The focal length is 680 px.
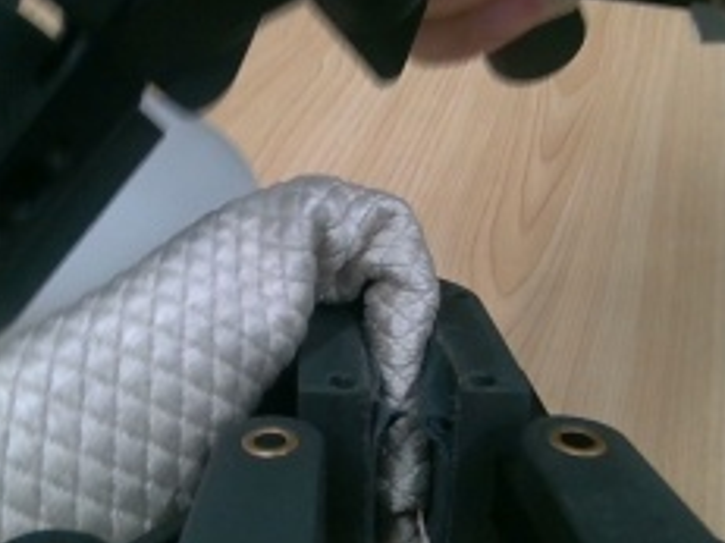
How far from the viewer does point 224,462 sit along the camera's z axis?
66mm

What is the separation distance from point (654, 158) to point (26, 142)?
0.310 metres

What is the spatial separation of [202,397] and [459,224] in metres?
0.216

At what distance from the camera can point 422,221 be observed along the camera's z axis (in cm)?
28.5

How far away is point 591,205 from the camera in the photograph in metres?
0.294

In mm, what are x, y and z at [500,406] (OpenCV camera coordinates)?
(15, 15, 77)

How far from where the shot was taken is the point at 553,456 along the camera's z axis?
68mm

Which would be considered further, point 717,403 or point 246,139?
point 246,139

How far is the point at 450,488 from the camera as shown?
79mm

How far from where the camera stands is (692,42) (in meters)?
0.400

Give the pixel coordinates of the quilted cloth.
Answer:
(39, 437)

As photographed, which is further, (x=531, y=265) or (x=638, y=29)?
(x=638, y=29)

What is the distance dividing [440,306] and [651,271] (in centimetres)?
19.6

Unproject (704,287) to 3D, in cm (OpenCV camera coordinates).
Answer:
(12.7, 0.6, 26.3)

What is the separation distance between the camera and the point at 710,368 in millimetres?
235

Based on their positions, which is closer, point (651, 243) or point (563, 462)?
point (563, 462)

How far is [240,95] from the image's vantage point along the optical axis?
35.0cm

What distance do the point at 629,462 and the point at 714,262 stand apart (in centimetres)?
23.3
